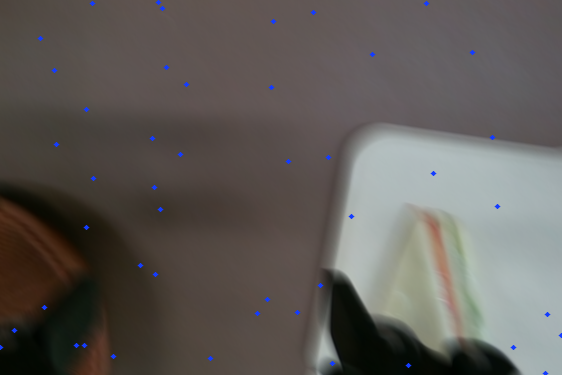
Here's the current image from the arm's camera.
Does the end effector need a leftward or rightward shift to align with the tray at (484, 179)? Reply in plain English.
That's right.
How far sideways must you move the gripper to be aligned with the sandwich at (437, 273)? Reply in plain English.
About 18.6 cm to the right.
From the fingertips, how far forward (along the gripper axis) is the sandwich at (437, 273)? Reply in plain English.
17.2 cm ahead.
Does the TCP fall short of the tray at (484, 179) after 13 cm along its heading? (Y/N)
Y
